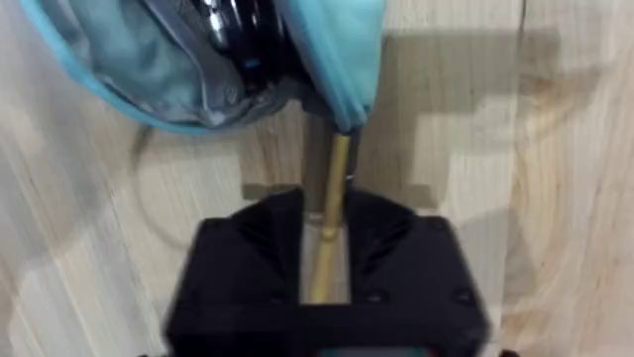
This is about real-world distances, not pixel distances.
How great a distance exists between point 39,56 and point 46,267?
5.30 inches

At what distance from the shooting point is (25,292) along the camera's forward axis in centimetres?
24.1

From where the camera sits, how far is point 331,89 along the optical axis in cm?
10.8

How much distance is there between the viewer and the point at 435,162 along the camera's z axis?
0.648 feet

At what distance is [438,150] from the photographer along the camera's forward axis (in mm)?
195

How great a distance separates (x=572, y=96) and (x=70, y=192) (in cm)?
28.0

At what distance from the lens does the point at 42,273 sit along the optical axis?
0.772 ft

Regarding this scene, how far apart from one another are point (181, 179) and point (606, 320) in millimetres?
279

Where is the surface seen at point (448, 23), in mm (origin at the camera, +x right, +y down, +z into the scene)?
(60, -71, 172)

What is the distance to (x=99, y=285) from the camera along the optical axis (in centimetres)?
23.7

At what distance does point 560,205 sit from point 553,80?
0.071 m

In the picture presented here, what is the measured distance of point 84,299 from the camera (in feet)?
0.794

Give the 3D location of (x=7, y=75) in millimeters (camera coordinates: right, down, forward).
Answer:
(-164, -51, 189)

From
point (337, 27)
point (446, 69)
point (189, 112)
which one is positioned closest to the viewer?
point (337, 27)

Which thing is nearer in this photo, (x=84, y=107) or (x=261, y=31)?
(x=261, y=31)

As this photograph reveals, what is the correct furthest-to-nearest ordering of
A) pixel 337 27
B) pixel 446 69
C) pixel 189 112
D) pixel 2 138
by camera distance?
pixel 2 138, pixel 446 69, pixel 189 112, pixel 337 27

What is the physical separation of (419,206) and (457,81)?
0.233 feet

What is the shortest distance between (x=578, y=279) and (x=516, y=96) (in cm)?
12.5

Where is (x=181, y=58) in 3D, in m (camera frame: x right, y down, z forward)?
(-0.052, -0.043, 0.135)

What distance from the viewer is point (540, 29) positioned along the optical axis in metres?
0.172

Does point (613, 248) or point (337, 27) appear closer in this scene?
point (337, 27)

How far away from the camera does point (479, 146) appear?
0.635ft

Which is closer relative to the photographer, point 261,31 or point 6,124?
point 261,31
